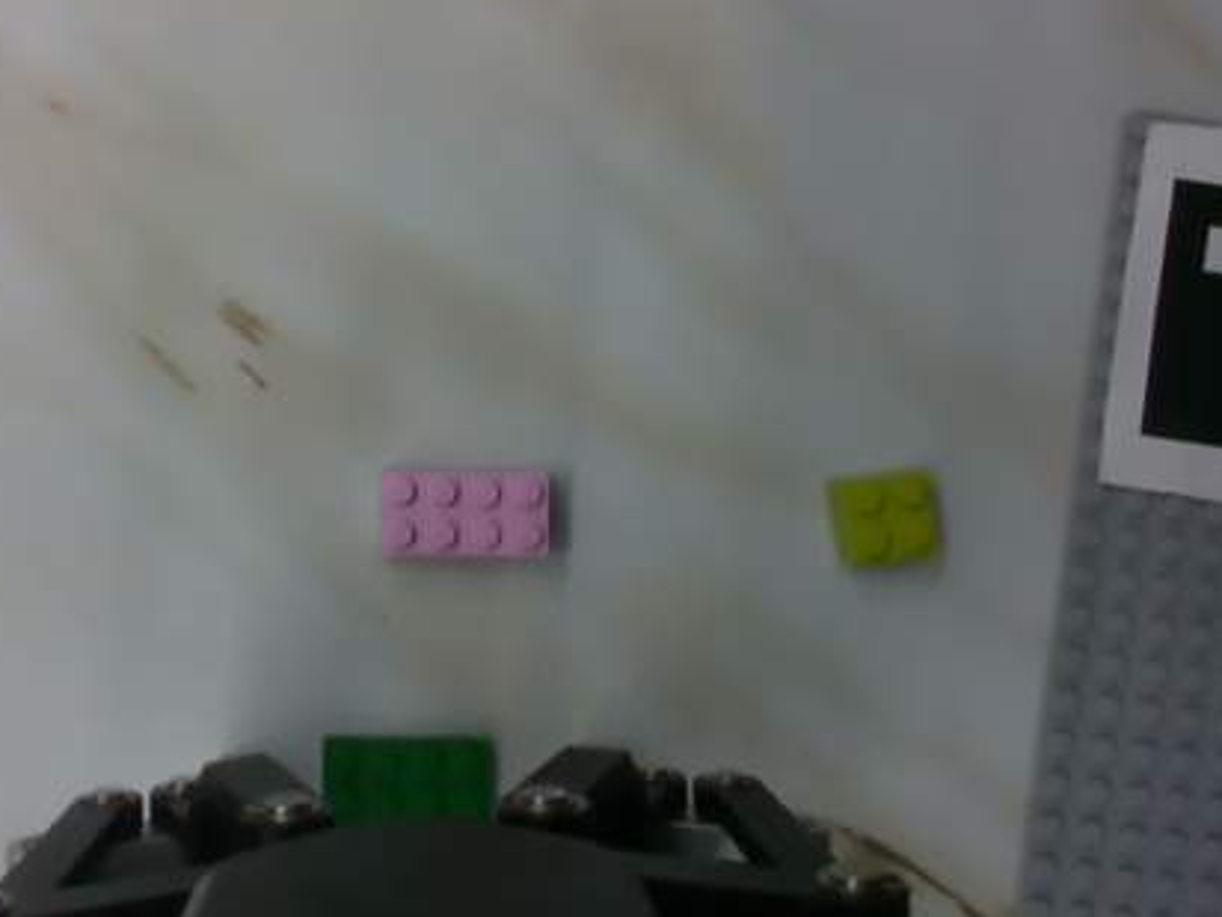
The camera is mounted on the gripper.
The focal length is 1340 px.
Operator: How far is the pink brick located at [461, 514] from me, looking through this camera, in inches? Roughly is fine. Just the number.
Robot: 10
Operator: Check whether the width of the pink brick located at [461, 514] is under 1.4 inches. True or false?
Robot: True.
